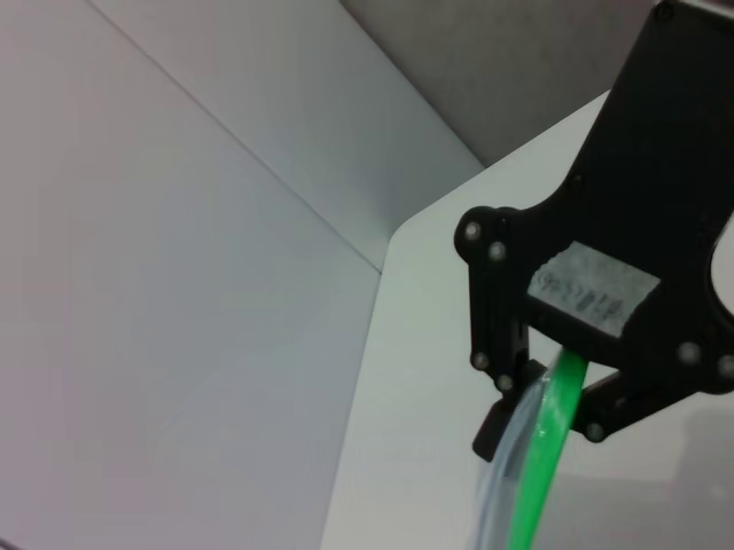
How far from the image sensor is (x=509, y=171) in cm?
56.0

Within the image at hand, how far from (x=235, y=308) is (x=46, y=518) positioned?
0.185 m

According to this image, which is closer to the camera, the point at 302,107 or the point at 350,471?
the point at 350,471

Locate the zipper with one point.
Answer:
[539, 458]

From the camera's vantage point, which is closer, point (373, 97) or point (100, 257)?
point (100, 257)

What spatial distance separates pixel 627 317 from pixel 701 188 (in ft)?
0.099

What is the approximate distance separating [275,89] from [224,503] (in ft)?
1.162

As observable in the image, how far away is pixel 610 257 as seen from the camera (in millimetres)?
147

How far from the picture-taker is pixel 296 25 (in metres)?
0.669

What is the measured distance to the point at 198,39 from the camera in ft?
1.859

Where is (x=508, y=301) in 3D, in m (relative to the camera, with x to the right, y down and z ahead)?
(0.034, 0.006, 0.161)

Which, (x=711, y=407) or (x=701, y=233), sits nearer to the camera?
(x=701, y=233)

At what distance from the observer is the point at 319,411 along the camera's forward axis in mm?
523

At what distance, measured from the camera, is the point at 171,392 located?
44.0 cm

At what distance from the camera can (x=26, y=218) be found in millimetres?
412

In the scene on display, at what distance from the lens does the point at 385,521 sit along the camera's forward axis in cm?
42.0

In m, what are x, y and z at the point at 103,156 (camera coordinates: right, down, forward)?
(-0.169, -0.080, 0.465)

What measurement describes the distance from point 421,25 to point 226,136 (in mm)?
287
